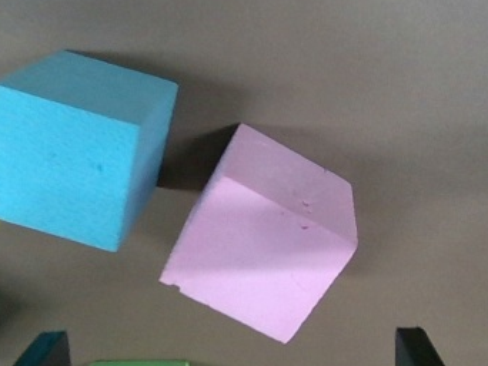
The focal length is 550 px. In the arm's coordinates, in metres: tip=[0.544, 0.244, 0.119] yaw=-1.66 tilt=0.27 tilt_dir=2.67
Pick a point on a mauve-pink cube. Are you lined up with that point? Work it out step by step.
Mauve-pink cube: pixel (268, 239)
Going straight down, the gripper lands at: (256, 229)
Error right in the image ~ 0.005 m
Error up in the image ~ -0.005 m
Image right, in the arm's axes = (cos(yaw), sin(yaw)) = (cos(-1.66), sin(-1.66)) = (-0.089, -0.996)
Image up, in the arm's axes = (-sin(yaw), cos(yaw)) = (0.996, -0.089)
Move = error right * image right + error up * image up = 0.005 * (-0.089, -0.996) + (-0.005) * (0.996, -0.089) = (-0.005, -0.005) m
Goal = tip + move = (0.544, 0.244) + (-0.005, -0.005) = (0.539, 0.239) m
Length of the move = sqrt((-0.005)**2 + (-0.005)**2) = 0.007 m
Lined up (within 0.02 m)? 0.007 < 0.02, so yes
